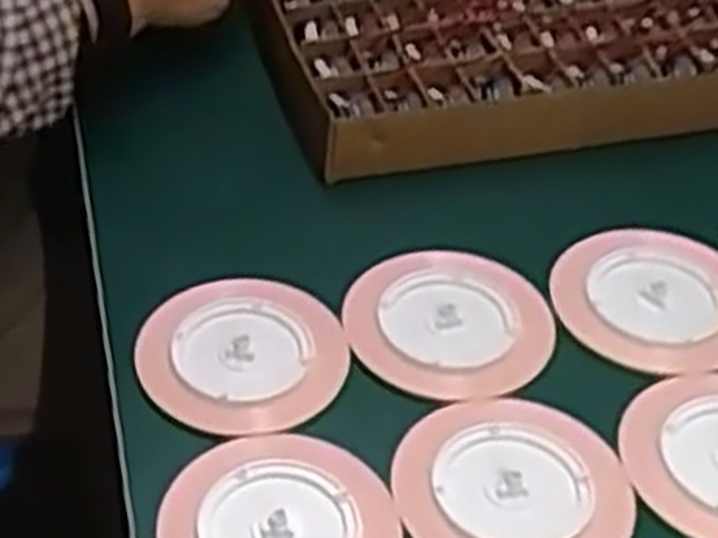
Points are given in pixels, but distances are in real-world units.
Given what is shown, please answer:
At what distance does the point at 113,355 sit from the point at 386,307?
13.9 cm

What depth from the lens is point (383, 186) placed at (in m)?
0.707

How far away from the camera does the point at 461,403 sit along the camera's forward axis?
580 mm

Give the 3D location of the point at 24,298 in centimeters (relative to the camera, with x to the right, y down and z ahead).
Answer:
(-22.8, 2.0, 81.2)

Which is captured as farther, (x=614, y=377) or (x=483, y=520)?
(x=614, y=377)

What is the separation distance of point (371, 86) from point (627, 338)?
20.7 cm

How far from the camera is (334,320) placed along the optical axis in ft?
1.991

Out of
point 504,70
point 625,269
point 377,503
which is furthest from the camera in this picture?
point 504,70

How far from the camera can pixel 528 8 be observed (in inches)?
30.56

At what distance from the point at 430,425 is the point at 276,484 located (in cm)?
7.9

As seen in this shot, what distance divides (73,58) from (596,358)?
318mm

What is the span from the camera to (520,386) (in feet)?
1.945

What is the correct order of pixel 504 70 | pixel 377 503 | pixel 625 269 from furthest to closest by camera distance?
pixel 504 70 → pixel 625 269 → pixel 377 503

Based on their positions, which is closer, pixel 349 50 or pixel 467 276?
pixel 467 276

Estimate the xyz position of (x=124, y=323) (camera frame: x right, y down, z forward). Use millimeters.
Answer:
(-117, 27, 602)

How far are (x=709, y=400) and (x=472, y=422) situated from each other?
112 millimetres

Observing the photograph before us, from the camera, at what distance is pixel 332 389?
22.87 inches

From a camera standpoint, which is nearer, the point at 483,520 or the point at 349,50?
the point at 483,520

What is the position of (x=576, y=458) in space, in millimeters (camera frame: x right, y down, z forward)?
(96, 84, 555)

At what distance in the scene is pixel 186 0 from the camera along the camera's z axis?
0.743 m

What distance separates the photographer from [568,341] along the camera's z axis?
617 millimetres

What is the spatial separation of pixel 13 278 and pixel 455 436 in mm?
390

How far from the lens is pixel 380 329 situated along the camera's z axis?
610 mm
